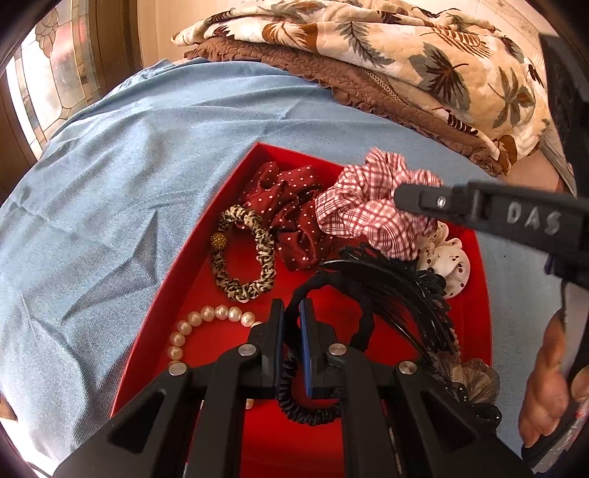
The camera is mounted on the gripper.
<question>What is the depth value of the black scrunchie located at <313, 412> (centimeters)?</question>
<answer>About 10.7 cm from the camera.</answer>
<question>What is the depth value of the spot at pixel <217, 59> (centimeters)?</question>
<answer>About 38.7 cm from the camera.</answer>
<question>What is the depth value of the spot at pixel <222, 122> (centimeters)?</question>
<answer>About 25.7 cm from the camera.</answer>
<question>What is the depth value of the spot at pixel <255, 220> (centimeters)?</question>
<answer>About 13.3 cm from the camera.</answer>
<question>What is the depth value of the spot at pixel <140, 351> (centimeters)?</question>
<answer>About 9.1 cm from the camera.</answer>
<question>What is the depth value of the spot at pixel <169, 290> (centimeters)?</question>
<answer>About 11.4 cm from the camera.</answer>
